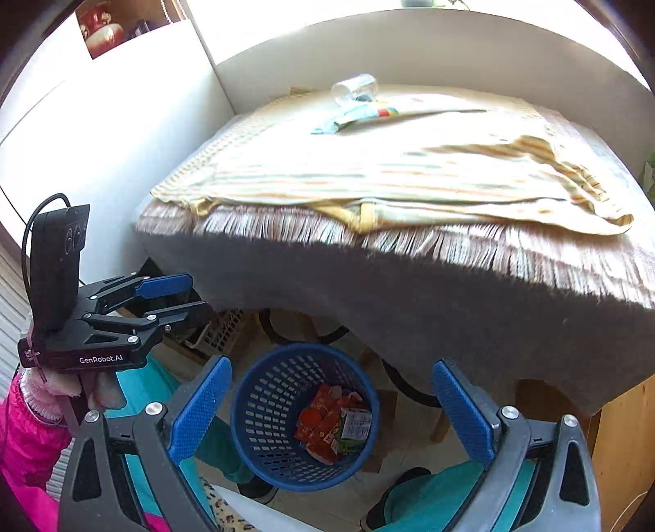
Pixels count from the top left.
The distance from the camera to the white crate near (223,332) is 80 cm.
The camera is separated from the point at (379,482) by 56 cm.
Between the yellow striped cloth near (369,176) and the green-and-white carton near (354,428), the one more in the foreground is the yellow striped cloth.
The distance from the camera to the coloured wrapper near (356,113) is 24 cm.
